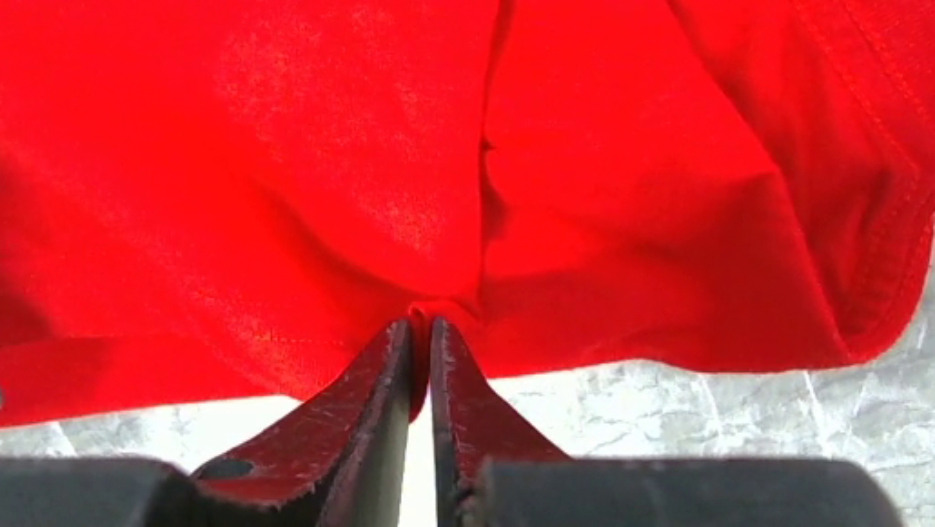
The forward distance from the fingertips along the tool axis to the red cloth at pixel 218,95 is 1.9 in.
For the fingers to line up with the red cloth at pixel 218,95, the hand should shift 1.8 in to the left.
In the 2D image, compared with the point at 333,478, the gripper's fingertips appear higher.
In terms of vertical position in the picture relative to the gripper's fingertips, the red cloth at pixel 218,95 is further up.
